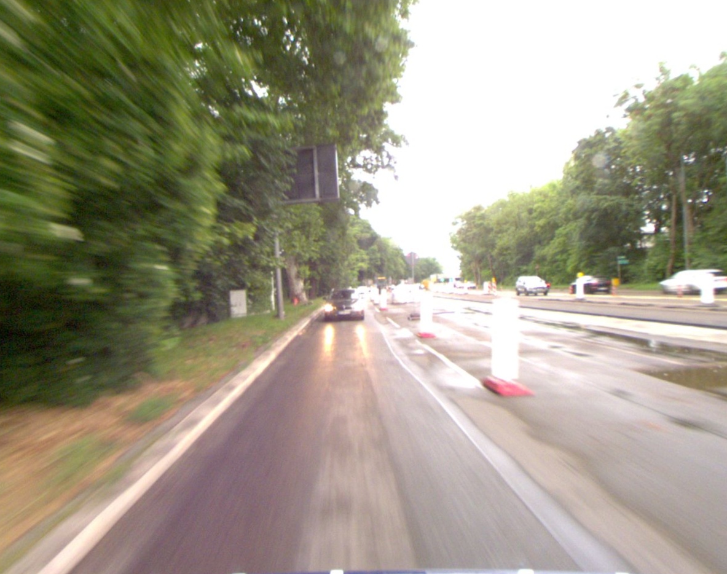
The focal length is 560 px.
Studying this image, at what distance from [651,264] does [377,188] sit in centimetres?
2635

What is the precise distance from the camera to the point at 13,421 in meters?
6.60

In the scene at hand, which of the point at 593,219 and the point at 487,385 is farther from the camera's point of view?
the point at 593,219

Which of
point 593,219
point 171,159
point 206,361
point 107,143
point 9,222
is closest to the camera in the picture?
point 9,222

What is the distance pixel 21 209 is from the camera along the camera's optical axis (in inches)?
147

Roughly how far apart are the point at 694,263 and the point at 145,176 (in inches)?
1718

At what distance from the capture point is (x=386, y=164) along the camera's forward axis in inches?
2354

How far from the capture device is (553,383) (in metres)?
8.98

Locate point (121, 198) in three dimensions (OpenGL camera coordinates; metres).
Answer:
(-2.35, 0.85, -5.29)

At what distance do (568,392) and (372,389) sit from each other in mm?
2945

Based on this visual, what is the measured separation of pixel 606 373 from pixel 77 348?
27.1ft

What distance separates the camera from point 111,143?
4.94m

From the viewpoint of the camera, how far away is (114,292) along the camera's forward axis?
7131mm

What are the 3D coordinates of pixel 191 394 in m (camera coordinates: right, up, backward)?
(-2.61, -1.60, -8.22)

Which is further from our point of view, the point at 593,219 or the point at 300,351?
the point at 593,219

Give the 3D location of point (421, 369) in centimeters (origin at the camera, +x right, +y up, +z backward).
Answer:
(107, -159, -1082)

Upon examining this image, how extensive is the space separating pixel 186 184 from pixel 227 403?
2.96 metres

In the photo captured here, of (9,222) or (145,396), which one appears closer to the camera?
(9,222)

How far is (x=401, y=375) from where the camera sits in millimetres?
10192

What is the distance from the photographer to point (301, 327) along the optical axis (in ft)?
66.6

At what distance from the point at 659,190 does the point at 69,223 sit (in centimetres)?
5151

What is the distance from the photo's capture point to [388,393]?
28.3 feet

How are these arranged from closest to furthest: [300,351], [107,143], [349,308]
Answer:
[107,143] → [300,351] → [349,308]
